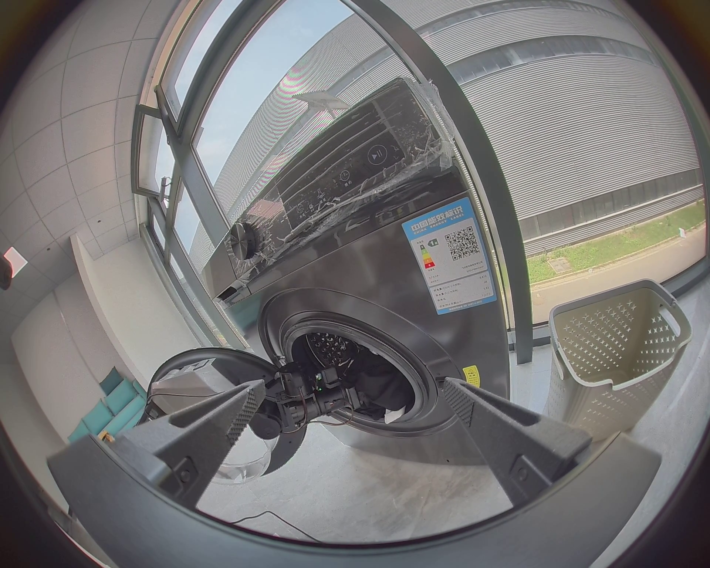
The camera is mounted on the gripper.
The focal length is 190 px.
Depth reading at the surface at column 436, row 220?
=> 161 millimetres
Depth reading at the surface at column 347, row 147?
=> 159 millimetres
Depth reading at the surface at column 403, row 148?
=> 137 millimetres
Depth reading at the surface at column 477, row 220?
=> 147 millimetres
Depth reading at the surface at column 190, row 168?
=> 1040 millimetres
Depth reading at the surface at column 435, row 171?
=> 139 millimetres
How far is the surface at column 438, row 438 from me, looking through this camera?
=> 344 millimetres
